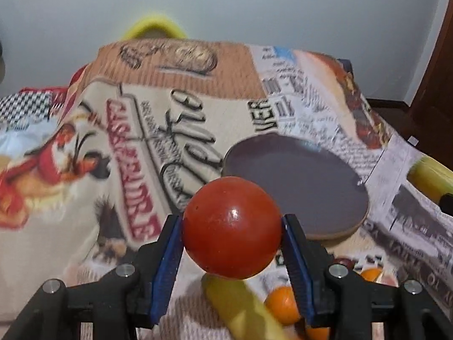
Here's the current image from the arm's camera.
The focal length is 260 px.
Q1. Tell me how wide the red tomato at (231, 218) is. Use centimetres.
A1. around 4.4 cm

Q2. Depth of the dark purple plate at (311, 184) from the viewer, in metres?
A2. around 0.339 m

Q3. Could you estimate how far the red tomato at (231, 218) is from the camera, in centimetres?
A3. around 10.2 cm

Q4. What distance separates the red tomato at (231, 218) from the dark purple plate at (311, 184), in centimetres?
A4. around 26.1 cm

